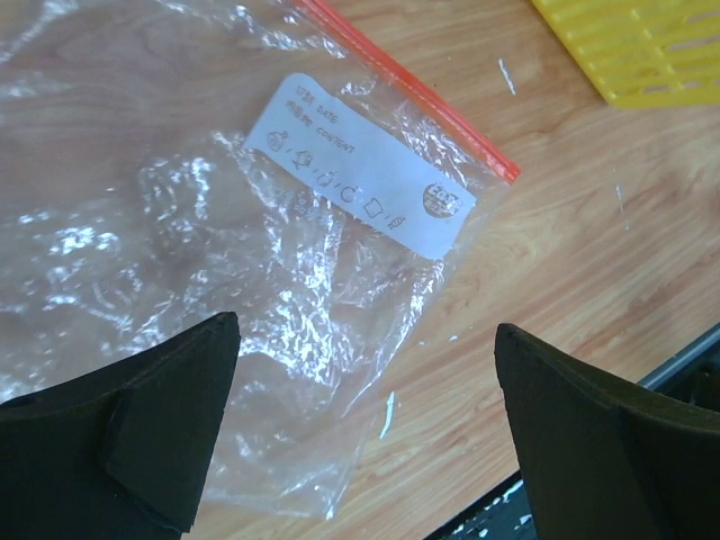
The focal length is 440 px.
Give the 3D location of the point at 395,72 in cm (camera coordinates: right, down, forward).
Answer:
(1.7, -12.1, 26.3)

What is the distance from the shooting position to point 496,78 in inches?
11.80

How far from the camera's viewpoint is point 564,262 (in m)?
0.35

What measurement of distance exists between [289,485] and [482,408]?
0.15 meters

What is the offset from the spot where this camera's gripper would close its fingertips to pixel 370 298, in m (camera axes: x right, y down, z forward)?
(0.003, -0.003, 0.136)

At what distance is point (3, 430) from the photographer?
55 millimetres

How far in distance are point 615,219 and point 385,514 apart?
0.970 ft

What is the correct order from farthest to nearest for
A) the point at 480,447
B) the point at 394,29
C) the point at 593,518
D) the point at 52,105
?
1. the point at 480,447
2. the point at 394,29
3. the point at 52,105
4. the point at 593,518

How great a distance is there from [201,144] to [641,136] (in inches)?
13.57

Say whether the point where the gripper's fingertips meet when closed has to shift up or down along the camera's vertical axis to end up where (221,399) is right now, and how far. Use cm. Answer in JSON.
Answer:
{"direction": "down", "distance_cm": 2.0}

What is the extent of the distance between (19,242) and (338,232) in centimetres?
16.2

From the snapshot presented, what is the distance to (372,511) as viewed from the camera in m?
0.31

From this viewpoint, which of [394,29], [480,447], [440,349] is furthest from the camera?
[480,447]

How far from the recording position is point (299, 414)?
277 mm

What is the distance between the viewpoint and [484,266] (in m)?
0.32

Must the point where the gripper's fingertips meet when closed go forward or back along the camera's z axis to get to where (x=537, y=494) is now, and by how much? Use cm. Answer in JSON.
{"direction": "back", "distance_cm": 4.0}

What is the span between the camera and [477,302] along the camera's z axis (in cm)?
31.9

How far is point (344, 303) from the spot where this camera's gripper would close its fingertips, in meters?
0.13

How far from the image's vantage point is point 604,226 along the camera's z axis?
35.9cm

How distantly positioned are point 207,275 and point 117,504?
0.17 m

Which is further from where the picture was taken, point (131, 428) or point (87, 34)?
point (87, 34)

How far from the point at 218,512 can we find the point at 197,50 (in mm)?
264

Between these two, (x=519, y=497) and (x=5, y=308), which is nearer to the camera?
(x=5, y=308)

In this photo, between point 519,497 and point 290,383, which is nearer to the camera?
point 290,383

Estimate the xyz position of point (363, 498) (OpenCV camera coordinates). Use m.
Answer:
(-0.002, 0.156, 0.303)

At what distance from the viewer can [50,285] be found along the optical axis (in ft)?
0.71

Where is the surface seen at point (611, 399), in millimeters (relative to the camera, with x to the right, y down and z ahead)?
(46, 24, 83)
